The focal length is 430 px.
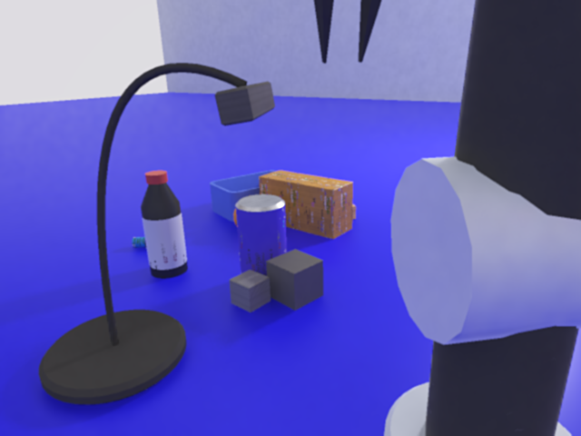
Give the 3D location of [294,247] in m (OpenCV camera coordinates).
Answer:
(0.007, 0.050, 0.731)

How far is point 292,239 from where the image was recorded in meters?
0.765

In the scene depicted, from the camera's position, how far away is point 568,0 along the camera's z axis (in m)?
0.173

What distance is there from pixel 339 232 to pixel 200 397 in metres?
0.425

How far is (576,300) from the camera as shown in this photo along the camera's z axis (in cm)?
21.3

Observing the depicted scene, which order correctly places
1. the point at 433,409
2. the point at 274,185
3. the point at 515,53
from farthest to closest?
the point at 274,185
the point at 433,409
the point at 515,53

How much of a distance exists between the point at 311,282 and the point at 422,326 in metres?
0.299

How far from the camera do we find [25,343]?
496 mm

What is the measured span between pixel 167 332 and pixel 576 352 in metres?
0.436

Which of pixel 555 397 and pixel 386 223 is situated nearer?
pixel 555 397

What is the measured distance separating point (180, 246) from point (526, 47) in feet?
1.754

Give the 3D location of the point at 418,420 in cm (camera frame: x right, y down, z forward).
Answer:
(9.7, 15.4, 32.9)

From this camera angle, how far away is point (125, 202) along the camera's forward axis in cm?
101.1

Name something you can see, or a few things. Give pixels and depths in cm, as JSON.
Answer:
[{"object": "can", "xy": [260, 231], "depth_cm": 55.7}, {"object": "box", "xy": [312, 202], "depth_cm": 76.3}, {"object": "bottle", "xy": [162, 228], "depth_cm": 61.2}, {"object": "block", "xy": [295, 278], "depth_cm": 52.9}]

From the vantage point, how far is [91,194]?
3.539ft

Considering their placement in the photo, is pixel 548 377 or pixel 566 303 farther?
pixel 548 377

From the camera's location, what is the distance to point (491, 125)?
0.683 feet

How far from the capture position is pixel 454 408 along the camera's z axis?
271 mm
